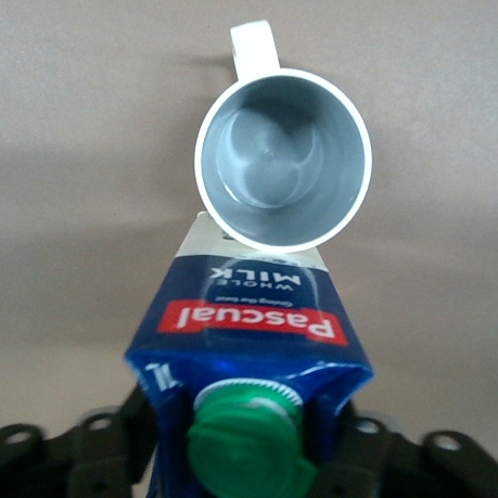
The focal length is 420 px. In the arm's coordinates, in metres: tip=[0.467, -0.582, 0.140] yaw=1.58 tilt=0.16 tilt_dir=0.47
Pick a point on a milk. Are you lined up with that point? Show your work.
Milk: at (246, 336)
Going straight down, the gripper lands at: (242, 284)
Gap right in the image ≈ 0.002 m
Gap up in the image ≈ 0.044 m, after correcting for the viewing angle (in raw pixels, the point is below the landing spot)
Image right, in the arm's axes = (cos(yaw), sin(yaw)) = (cos(1.58), sin(1.58)) = (-0.009, 1.000)
Image up, in the arm's axes = (-sin(yaw), cos(yaw)) = (-1.000, -0.009)
Move = gap right × image right + gap up × image up = 0.002 × (-0.009, 1.000) + 0.044 × (-1.000, -0.009) = (-0.044, 0.002) m
Target = tip + move = (0.467, -0.582) + (-0.044, 0.002) = (0.423, -0.580) m
Distance to move = √((-0.044)² + 0.002²) = 0.044 m
Lined up (within 0.02 m)? 0.044 ≥ 0.02, so no
